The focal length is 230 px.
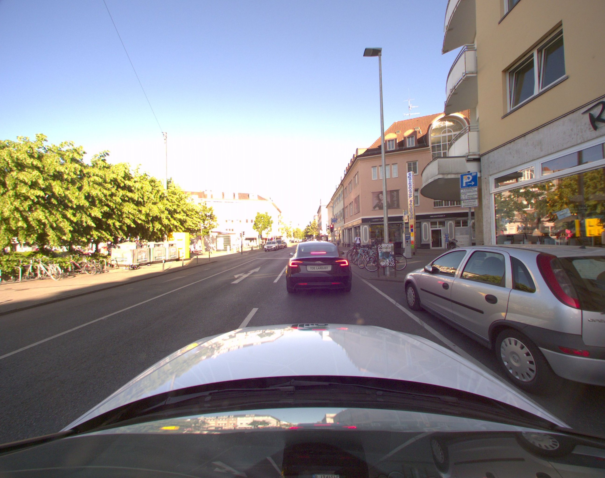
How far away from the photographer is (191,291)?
716 centimetres

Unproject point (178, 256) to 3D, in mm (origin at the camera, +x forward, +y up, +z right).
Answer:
(19445, -1585, -10980)

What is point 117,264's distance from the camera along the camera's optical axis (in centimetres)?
1424

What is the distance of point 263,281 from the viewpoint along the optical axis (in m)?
8.34

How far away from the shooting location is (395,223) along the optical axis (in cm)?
2629

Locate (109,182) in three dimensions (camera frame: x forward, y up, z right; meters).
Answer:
(13.83, 3.31, -12.07)

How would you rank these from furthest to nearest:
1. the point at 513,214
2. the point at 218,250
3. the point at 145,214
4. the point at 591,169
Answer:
the point at 218,250 > the point at 145,214 > the point at 513,214 > the point at 591,169

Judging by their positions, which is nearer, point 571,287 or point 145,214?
point 571,287

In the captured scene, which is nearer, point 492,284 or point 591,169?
point 492,284

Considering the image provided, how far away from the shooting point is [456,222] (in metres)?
24.0

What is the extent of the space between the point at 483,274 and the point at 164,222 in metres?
19.5

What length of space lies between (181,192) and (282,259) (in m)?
13.1

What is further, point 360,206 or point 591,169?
point 360,206

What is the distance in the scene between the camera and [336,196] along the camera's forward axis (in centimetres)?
4878

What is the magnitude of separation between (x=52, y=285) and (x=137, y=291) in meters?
4.54

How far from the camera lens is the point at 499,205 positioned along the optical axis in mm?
8131

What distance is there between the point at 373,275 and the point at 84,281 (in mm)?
12430

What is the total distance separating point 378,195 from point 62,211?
2599 centimetres

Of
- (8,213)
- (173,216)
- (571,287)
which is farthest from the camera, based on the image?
(173,216)

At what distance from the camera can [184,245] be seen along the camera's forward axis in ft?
64.3

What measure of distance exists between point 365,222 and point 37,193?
2538cm

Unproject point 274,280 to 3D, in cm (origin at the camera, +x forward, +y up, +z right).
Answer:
(839, -158, -120)

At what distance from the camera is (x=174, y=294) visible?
6.91 m
